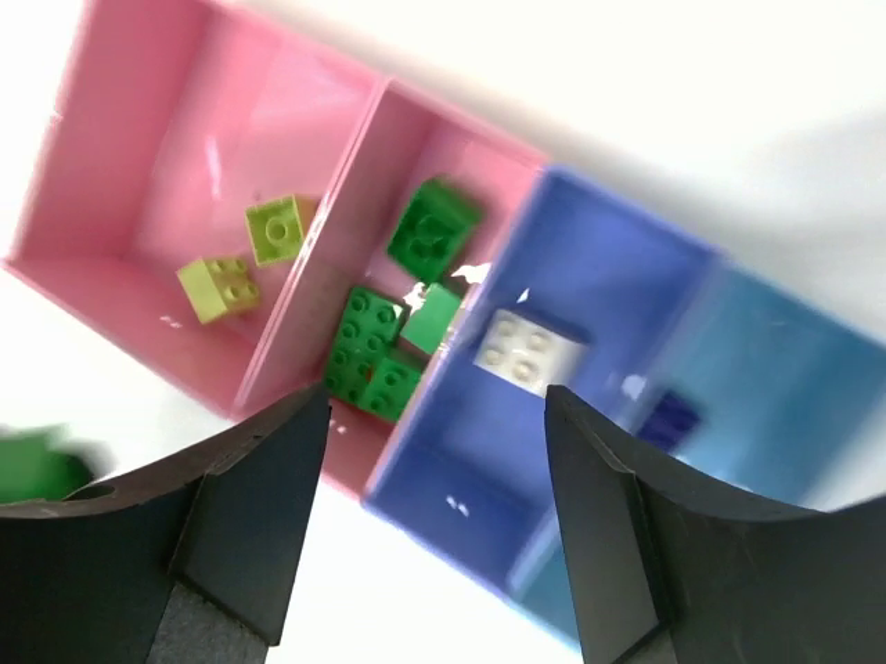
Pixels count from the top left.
<question>If a scanner bar swept this photo starting at its right side, which would it pass over sooner, the dark purple-blue brick seen at 674,417 or the beige brick seen at 529,347? Format: JSON</question>
<answer>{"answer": "the dark purple-blue brick"}</answer>
<question>Suppose I mirror this picture across its vertical axis. Would the dark purple-blue brick seen at 674,417 then appear on the left or right? Format: JSON</question>
<answer>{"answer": "left"}</answer>
<question>If only the right half of the picture were kept, would the part of the light blue tray seen at 775,360 be cropped out? Format: JSON</question>
<answer>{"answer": "no"}</answer>
<question>Which of the gripper's sides, left or right, faces away from the beige brick seen at 529,347 from the wrist camera's view? Format: JSON</question>
<answer>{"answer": "left"}</answer>
